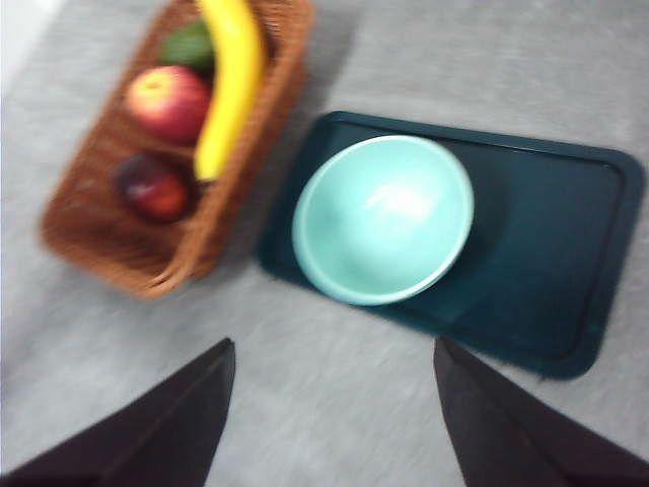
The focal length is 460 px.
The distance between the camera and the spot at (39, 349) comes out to 18.1 inches.
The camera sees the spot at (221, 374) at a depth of 4.3 inches.
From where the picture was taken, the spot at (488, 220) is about 13.3 inches away.
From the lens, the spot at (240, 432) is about 13.9 inches away.
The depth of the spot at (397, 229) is 14.2 inches.
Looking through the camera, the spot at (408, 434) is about 12.2 inches away.
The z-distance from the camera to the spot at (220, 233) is 15.9 inches.
